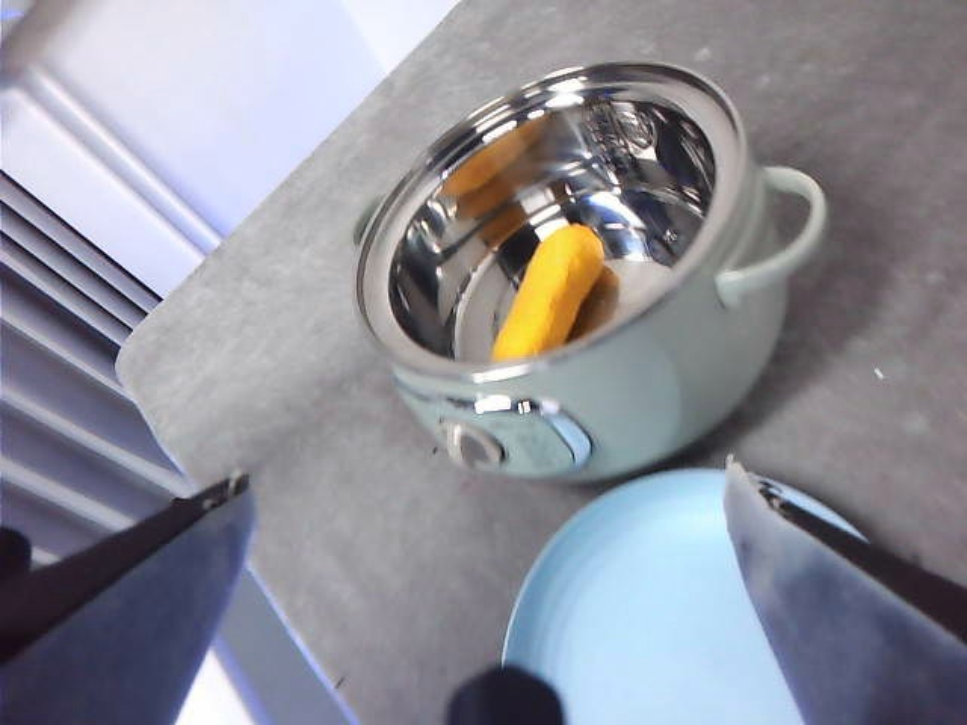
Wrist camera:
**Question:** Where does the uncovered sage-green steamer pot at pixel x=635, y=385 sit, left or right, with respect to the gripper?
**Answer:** right

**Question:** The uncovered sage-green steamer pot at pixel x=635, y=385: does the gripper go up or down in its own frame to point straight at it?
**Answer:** down

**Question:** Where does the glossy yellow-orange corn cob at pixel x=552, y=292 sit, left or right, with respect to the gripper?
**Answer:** right

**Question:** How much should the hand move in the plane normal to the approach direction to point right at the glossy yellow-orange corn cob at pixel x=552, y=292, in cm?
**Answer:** right: 3.5 centimetres, then down: 3.9 centimetres

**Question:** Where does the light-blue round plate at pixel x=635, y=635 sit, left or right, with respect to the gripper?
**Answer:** right

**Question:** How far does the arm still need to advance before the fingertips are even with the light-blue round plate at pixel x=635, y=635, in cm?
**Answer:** 16.5 centimetres

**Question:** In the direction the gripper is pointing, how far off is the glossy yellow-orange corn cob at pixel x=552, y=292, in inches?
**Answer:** 11.3 inches

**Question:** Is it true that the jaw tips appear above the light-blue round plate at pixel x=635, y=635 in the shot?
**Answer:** yes

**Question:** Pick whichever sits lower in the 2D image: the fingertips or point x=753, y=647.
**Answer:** point x=753, y=647

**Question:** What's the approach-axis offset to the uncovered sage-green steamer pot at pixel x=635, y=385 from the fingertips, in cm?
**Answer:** 18.9 centimetres

